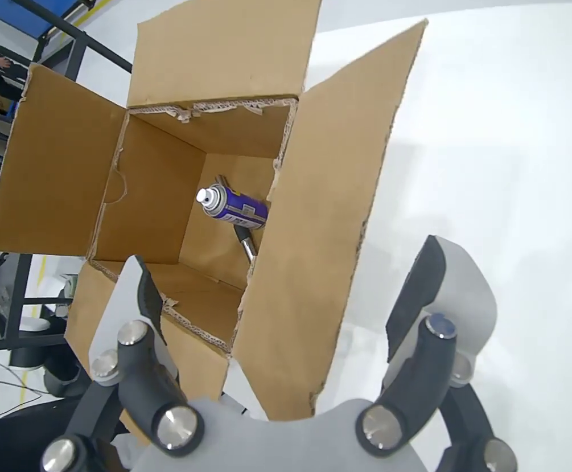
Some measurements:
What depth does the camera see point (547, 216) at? Approximately 0.248 m
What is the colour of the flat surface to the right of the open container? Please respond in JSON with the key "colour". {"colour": "white"}
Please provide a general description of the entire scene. An open cardboard box stands on a white surface, with a can and an object with a dark and metallic shaft lying inside it. The two grey and black fingers of a gripper extend into the view from the bottom. Dark frame structures and part of a blue object are visible in the background on the left.
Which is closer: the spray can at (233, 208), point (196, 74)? Point (196, 74)
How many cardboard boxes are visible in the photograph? There is one cardboard box visible.
